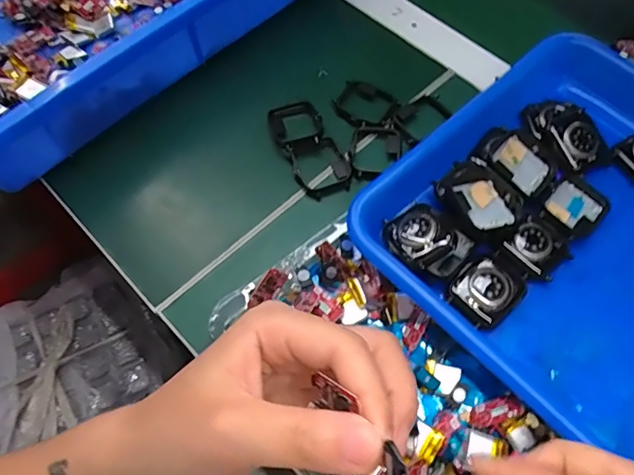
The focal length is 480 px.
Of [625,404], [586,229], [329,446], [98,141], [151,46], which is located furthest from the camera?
[98,141]

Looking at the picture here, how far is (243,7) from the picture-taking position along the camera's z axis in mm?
387

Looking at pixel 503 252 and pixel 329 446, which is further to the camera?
pixel 503 252

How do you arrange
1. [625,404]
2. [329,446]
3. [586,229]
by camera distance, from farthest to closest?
[586,229]
[625,404]
[329,446]

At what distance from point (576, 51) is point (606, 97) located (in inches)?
1.67

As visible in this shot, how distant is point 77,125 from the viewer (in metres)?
0.347

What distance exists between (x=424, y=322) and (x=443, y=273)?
0.031 metres

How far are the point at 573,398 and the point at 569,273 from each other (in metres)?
0.074

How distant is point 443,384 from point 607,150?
201 mm

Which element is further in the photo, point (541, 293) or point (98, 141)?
point (98, 141)

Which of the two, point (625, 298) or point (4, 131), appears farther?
point (4, 131)

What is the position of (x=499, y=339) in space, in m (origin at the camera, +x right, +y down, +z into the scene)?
(0.105, 0.058, 0.270)

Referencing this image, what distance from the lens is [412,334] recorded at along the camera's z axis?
0.281m

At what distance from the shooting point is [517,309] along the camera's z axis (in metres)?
0.278

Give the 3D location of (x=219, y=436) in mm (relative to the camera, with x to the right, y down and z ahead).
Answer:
(-32, 65, 159)

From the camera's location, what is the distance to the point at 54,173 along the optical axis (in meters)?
0.375

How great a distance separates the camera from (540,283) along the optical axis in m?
0.284

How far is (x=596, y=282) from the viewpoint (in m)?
0.284

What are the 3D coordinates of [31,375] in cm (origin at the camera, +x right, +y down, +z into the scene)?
(-48.5, 23.5, 85.0)

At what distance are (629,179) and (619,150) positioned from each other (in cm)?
2.3

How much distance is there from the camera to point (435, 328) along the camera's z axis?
280mm

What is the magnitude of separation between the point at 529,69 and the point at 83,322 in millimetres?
874

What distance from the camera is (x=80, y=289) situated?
0.953m
